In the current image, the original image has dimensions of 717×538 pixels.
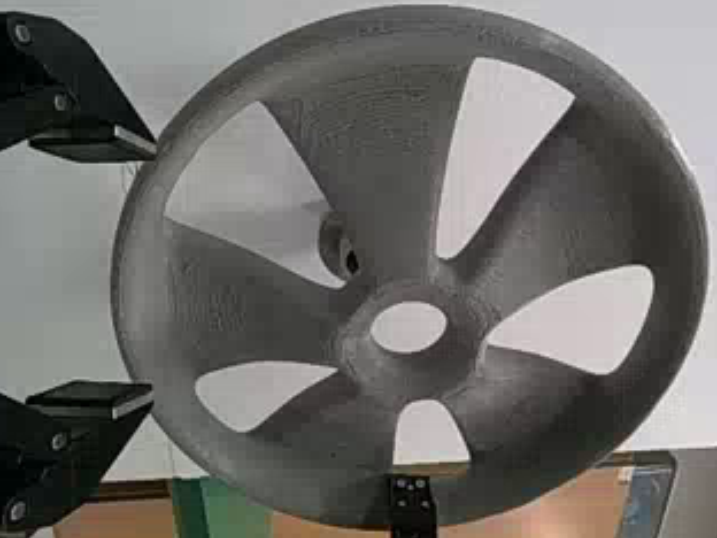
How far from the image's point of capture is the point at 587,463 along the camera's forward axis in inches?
11.11

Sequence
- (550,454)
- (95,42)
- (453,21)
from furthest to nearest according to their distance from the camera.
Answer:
(95,42) → (550,454) → (453,21)

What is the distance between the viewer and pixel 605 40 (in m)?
0.40

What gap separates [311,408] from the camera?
29.3cm

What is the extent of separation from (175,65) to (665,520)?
5.292 ft

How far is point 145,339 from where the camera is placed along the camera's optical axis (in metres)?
0.25

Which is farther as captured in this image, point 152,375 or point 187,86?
point 187,86

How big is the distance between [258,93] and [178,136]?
36 millimetres

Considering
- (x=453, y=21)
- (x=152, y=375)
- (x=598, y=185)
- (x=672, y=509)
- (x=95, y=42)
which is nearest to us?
(x=453, y=21)

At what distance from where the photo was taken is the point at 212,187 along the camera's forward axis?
1.396 ft

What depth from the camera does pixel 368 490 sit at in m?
0.31

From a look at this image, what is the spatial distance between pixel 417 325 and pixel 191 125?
1.109ft

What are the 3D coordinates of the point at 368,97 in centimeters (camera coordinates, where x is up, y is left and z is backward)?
(7.1, -0.4, -20.7)

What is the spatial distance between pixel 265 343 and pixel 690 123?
1.376 ft

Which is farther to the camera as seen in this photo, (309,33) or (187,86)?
(187,86)

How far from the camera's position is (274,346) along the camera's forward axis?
259 mm

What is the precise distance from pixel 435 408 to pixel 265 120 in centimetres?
33.5

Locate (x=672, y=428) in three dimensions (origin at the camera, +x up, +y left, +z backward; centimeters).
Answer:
(-18.4, -36.2, -56.3)

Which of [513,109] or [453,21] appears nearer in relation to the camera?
[453,21]

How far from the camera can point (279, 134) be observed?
1.355 feet

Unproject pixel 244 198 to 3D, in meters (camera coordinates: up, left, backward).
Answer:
(0.061, 0.098, -0.431)

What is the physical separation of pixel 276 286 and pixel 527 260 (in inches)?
4.92

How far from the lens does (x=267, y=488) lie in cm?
29.2
